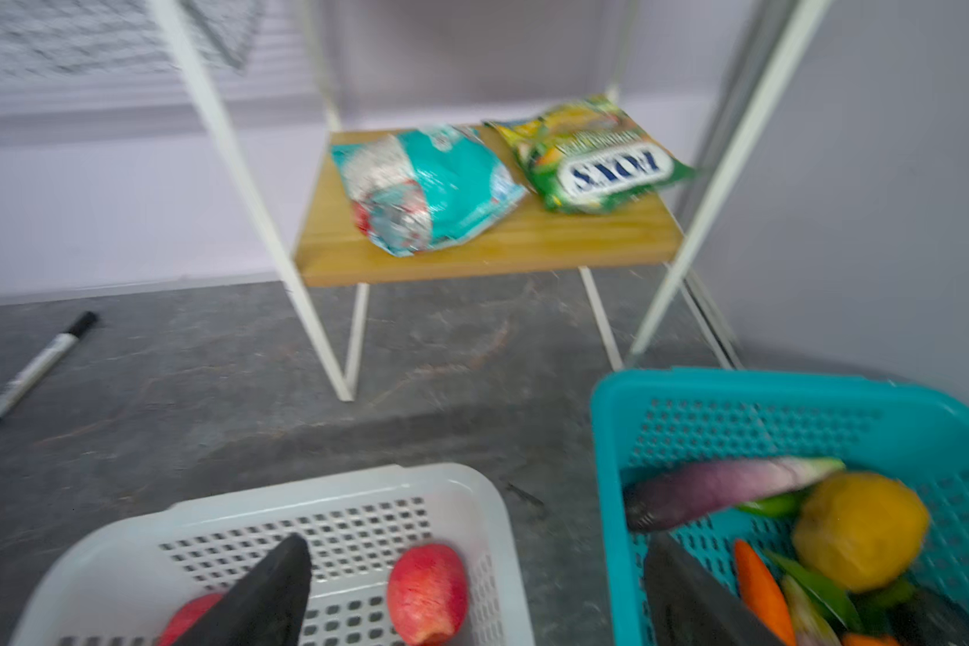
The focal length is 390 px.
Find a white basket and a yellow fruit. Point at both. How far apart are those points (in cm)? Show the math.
White basket: pixel (151, 562), depth ≈ 24.3 cm
Yellow fruit: pixel (863, 523), depth ≈ 26.1 cm
Offset in the image plane ≈ 46.2 cm
Depth offset = 26.1 − 24.3 = 1.8 cm
Total distance = √(offset in the image plane² + depth offset²) = √(46.2² + 1.8²) = 46.2 cm
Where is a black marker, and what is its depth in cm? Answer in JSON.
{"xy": [19, 385], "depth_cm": 41.0}
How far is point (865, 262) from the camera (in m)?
0.333
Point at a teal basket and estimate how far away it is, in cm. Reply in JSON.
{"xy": [669, 417], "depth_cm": 30.0}
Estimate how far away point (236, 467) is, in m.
0.363
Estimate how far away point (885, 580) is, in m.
0.259
